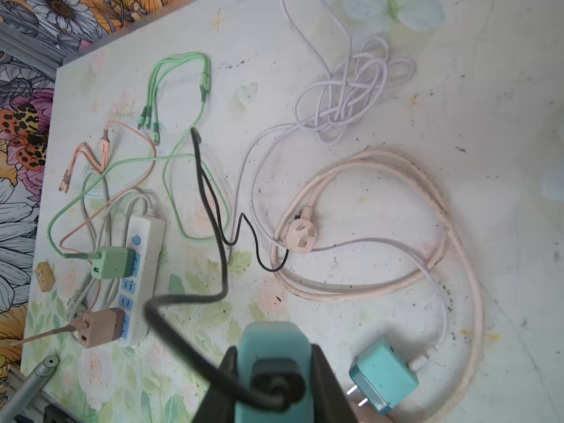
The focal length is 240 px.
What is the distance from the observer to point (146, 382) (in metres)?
0.35

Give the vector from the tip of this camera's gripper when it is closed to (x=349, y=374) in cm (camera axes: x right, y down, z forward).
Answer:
(6.8, 9.0, 12.9)

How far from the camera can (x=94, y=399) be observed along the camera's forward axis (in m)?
0.40

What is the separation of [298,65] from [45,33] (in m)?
0.66

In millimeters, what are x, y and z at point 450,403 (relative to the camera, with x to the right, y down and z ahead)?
(142, 151, 197)

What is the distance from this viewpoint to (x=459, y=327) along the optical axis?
210 millimetres

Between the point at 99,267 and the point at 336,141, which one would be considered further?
the point at 99,267

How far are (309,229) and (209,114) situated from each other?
0.23 metres

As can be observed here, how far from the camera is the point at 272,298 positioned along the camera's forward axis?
28.5cm

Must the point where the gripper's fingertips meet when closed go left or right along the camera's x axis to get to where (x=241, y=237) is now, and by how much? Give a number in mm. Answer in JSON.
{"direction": "left", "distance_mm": 50}

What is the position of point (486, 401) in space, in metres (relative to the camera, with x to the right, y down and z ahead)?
(0.172, 0.149, 0.197)

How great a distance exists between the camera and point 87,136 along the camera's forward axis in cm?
50.3

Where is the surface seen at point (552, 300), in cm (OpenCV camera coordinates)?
(21.2, 6.5, 19.0)

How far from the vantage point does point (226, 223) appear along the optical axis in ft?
1.05

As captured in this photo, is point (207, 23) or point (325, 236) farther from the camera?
point (207, 23)

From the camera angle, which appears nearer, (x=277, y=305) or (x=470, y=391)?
(x=470, y=391)

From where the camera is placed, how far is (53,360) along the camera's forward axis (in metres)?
0.45

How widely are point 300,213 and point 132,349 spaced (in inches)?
14.05

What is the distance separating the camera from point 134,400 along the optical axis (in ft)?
1.18

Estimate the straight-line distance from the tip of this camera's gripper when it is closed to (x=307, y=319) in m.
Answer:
0.19

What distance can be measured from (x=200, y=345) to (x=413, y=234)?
301 mm

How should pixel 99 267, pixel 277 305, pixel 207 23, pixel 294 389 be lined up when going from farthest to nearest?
1. pixel 207 23
2. pixel 99 267
3. pixel 277 305
4. pixel 294 389

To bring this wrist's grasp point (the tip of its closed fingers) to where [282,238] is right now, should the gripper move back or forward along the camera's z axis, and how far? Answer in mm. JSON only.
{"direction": "forward", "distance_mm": 171}

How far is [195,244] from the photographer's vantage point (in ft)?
1.13

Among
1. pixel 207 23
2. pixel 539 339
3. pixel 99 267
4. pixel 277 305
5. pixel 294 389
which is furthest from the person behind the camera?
pixel 207 23

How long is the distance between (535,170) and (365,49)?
0.635 ft

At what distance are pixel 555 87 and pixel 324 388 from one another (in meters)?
0.29
